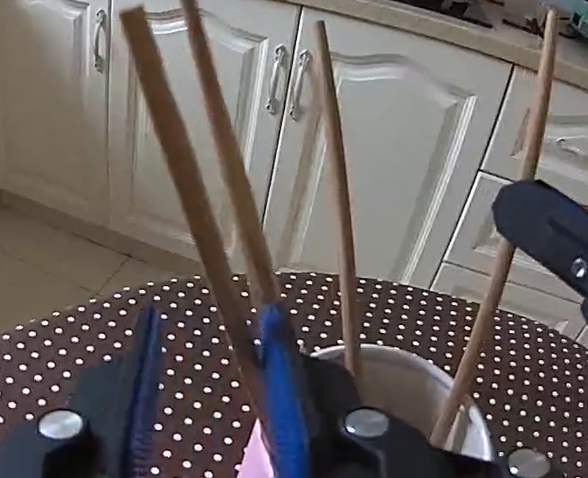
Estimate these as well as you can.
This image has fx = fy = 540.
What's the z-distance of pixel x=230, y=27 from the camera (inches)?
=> 39.0
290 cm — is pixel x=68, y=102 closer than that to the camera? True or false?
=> true
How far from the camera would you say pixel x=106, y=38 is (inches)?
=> 42.0
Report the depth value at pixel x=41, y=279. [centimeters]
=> 125.3
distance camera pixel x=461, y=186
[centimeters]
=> 104.9
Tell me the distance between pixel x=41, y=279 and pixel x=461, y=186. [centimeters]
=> 101.6
